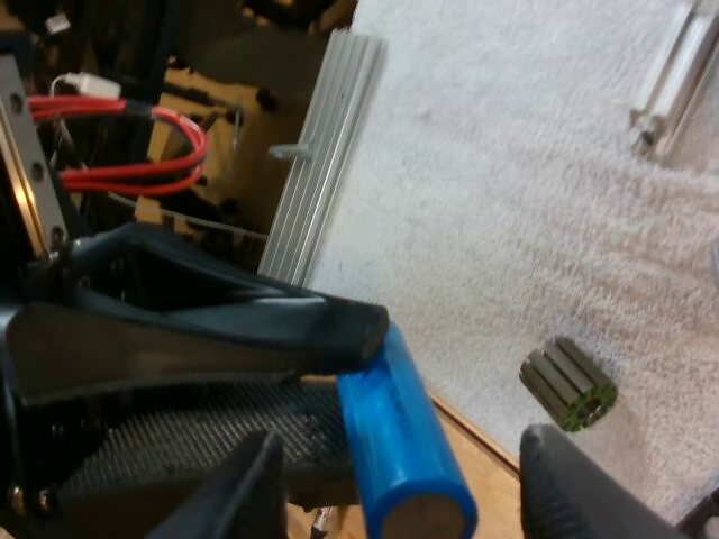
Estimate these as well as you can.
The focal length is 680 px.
Could you estimate how far the point at (x=463, y=405) is from the camera?
=> 497 mm
Please tell me the depth of the point at (x=560, y=171) as seen from the camera.
=> 459 mm
Which one is closer to the lens, the point at (x=618, y=32) or the point at (x=291, y=366), in this image?
=> the point at (x=291, y=366)
farther from camera: the point at (x=406, y=498) or the point at (x=402, y=161)?
=> the point at (x=402, y=161)
